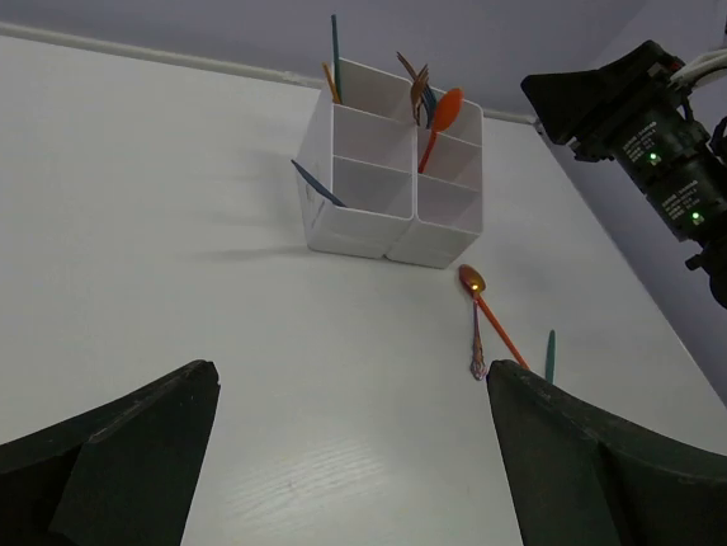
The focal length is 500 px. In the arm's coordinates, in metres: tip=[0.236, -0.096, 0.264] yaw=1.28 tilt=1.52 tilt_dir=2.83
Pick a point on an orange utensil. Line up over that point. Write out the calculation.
Orange utensil: at (448, 108)
Spot straight below the gripper: (203, 538)
Error right in the image ≈ 0.140 m
Error up in the image ≈ 0.379 m
Image right, in the arm's axes = (cos(yaw), sin(yaw)) = (cos(1.28), sin(1.28)) = (0.287, 0.958)
Image up, in the arm's axes = (-sin(yaw), cos(yaw)) = (-0.958, 0.287)
Move = error right × image right + error up × image up = 0.140 × (0.287, 0.958) + 0.379 × (-0.958, 0.287) = (-0.323, 0.243) m
New position = tip + move = (0.236, -0.096) + (-0.323, 0.243) = (-0.087, 0.147) m
Length of the move = √((-0.323)² + 0.243²) = 0.404 m
Lined up already (within 0.02 m)? 0.404 ≥ 0.02, so no
